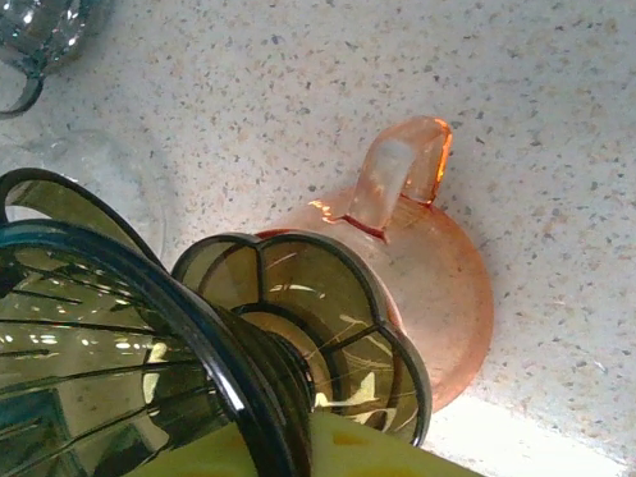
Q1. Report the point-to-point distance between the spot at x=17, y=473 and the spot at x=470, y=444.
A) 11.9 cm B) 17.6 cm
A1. B)

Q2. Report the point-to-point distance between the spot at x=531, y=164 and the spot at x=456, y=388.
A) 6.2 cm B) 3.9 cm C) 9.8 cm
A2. C)

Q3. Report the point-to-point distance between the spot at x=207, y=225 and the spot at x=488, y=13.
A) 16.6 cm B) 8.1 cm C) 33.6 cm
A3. A)

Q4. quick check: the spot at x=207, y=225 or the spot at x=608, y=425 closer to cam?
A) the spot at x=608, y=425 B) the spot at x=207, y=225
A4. A)

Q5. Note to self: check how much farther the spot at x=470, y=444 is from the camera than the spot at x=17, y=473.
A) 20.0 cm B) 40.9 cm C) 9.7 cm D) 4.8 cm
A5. C)

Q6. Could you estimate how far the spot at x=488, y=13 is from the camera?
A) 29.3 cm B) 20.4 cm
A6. B)

